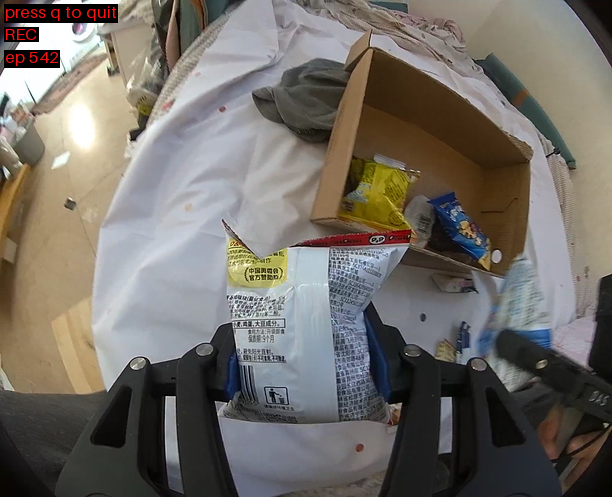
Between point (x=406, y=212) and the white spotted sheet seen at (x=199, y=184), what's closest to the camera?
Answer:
The white spotted sheet seen at (x=199, y=184).
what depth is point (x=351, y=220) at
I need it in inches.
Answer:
About 8.4 inches.
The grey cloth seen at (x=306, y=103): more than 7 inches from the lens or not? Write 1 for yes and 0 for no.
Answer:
1
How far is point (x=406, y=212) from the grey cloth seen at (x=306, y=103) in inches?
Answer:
About 7.8 inches.
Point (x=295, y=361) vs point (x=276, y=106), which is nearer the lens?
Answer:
Point (x=295, y=361).
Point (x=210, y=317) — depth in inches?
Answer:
About 7.9 inches.
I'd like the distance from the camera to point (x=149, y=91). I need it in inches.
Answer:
About 16.0 inches.
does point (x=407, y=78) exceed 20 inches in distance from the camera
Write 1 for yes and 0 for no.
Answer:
0
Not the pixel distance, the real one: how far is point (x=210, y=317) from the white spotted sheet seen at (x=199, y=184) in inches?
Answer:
About 5.8 inches.
